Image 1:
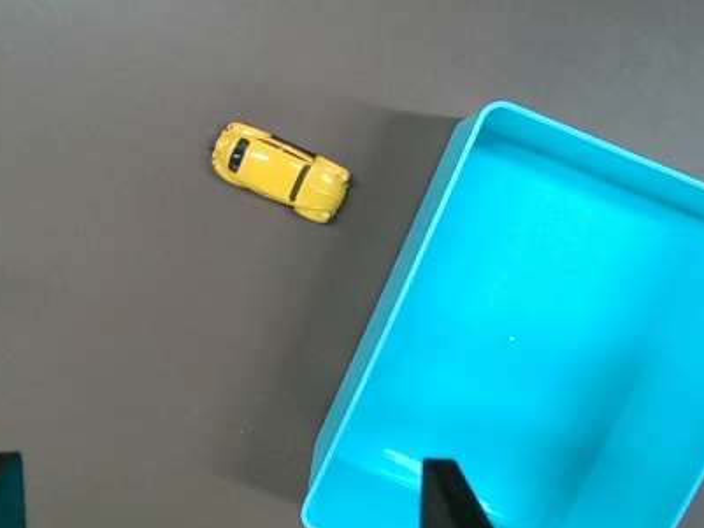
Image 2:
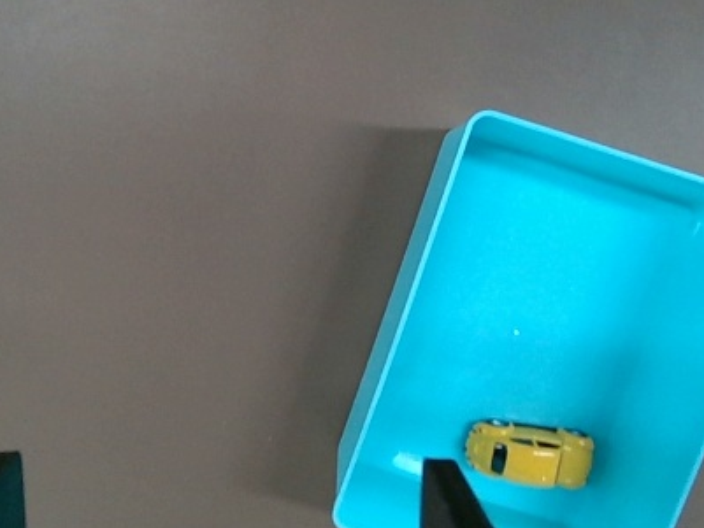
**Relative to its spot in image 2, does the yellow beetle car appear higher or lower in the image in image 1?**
higher

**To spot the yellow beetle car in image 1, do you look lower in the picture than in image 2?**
no

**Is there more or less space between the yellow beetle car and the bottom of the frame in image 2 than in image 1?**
less

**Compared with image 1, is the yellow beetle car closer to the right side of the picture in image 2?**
yes

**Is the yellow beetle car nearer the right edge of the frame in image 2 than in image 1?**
yes

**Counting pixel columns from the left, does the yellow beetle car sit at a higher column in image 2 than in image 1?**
yes

